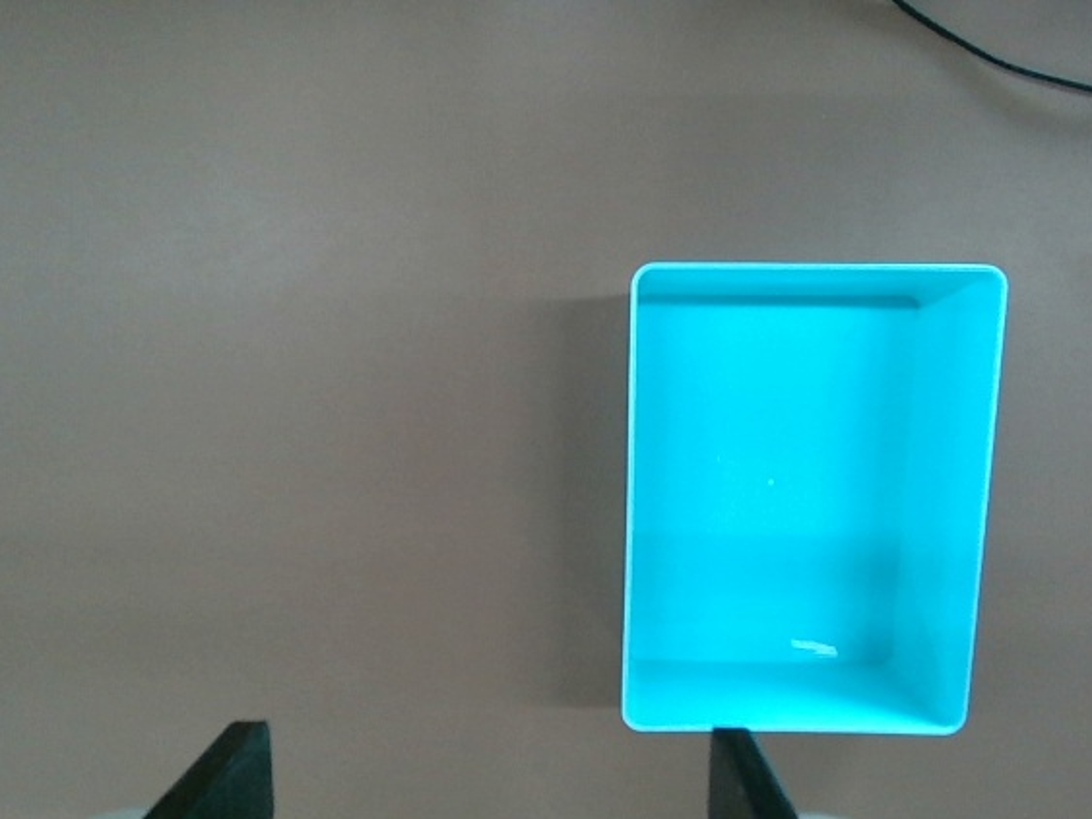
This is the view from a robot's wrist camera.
estimated width of the turquoise bin: 25.2 cm
